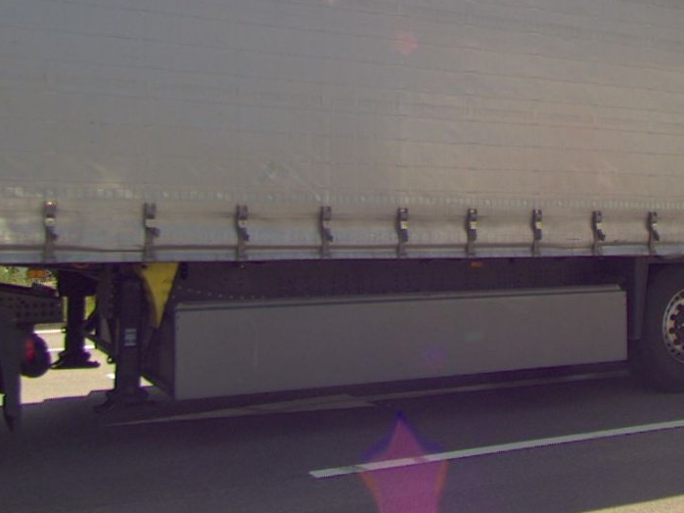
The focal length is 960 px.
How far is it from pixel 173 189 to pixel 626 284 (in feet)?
11.9

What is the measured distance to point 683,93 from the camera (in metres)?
7.52

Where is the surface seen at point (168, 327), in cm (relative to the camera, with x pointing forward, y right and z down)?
(738, -128, 50)

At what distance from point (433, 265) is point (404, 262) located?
1.30ft

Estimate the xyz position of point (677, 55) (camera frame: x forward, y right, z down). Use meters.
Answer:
(7.42, 2.68, -1.54)

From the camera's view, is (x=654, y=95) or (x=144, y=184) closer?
(x=144, y=184)

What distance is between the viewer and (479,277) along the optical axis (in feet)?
23.2

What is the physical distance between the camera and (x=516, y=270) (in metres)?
7.36

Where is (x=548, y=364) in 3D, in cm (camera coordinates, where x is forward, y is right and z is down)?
(854, 185, 92)

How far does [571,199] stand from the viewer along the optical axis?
7.12m

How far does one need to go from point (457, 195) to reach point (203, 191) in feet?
5.91

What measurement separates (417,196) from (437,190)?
15 centimetres

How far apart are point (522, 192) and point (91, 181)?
2.99 m

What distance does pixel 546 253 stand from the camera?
24.8ft

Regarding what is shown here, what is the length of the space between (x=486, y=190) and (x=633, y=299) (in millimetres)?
1697

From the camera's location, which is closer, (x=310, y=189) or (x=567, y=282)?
(x=310, y=189)

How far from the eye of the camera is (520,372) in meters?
8.15

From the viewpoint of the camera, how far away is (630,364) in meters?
8.45

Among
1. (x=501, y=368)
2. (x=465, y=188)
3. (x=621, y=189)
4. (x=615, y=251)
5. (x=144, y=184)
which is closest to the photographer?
(x=144, y=184)

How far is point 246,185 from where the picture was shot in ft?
19.5

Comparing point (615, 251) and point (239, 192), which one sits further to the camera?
point (615, 251)

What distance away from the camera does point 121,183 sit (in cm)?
563

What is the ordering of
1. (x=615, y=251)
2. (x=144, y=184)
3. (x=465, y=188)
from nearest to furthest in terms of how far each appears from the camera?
(x=144, y=184) < (x=465, y=188) < (x=615, y=251)
